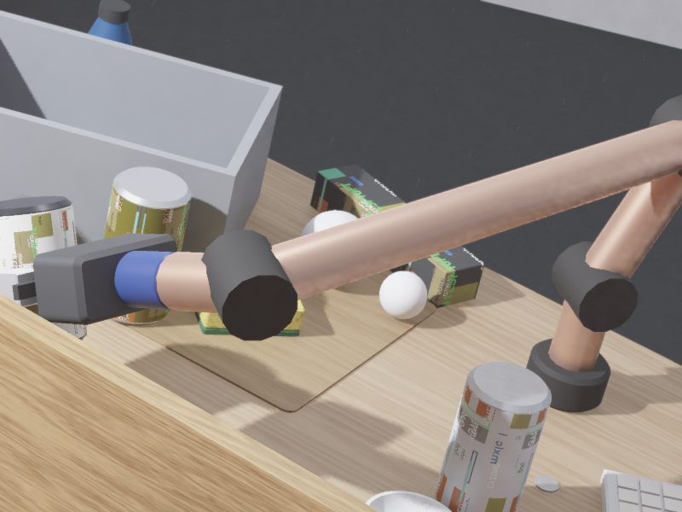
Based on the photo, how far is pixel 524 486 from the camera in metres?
1.587

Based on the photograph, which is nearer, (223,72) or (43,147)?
(43,147)

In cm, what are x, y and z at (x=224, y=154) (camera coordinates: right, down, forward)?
(-11.1, -9.7, 195.1)

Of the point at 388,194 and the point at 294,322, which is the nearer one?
the point at 294,322

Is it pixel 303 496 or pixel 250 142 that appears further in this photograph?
pixel 250 142

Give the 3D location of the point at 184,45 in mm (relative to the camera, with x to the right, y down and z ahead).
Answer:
(-325, -436, 4236)

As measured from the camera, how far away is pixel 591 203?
13.094ft

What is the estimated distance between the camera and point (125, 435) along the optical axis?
1.222 meters

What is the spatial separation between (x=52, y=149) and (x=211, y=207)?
0.147 meters

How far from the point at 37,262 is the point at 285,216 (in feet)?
1.687

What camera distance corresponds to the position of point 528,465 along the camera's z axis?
156.4 centimetres

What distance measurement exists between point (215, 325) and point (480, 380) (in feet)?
0.959

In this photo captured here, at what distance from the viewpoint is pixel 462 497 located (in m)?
1.567

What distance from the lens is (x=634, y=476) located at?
1670 mm

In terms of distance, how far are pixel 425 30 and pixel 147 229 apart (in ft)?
9.668

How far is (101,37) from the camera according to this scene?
75.90 inches

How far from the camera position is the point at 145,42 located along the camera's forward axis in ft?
13.815
